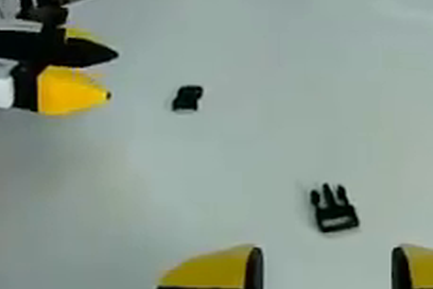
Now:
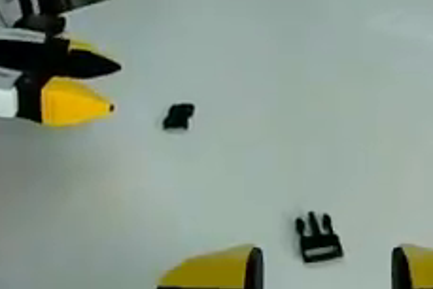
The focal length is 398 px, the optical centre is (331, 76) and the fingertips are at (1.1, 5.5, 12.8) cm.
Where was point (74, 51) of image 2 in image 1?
[71, 40]
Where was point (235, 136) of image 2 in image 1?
[237, 122]
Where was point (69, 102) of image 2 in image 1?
[65, 91]
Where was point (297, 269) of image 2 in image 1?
[314, 239]
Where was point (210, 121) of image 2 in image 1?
[213, 108]
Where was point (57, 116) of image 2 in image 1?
[53, 105]
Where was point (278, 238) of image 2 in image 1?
[294, 208]
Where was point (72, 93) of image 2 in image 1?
[69, 81]
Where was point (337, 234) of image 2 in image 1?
[352, 205]
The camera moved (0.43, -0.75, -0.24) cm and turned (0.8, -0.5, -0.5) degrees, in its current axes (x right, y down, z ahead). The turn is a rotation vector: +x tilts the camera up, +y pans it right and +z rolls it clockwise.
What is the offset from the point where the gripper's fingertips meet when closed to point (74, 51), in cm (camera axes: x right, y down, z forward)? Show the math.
Match in image 1: (71, 40)
Lens distortion: too large to triangulate
Estimated depth ~ 27.0 cm
Right of the camera ~ -20.5 cm
Down from the camera ~ -2.0 cm
Offset = (right, down, depth) - fingertips = (-20.5, -2.0, 27.0) - (1.1, 5.5, 12.8) = (-21.6, -7.5, 14.2) cm
Would closing now pinch that exact spot? no
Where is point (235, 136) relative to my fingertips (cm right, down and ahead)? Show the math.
Match in image 1: (237, 122)
Lens distortion: small
Corrected for the turn = (237, 122) rotated by (-0.8, 0.5, 0.5) degrees = (240, 127)
Parallax in y = 127 - 136 = -9 px, too small to triangulate
Estimated depth ~ 27.3 cm
Right of the camera ~ -6.8 cm
Down from the camera ~ 4.2 cm
Offset = (right, down, depth) - fingertips = (-6.8, 4.2, 27.3) - (1.1, 5.5, 12.8) = (-7.9, -1.3, 14.5) cm
Would closing now pinch that exact spot? no
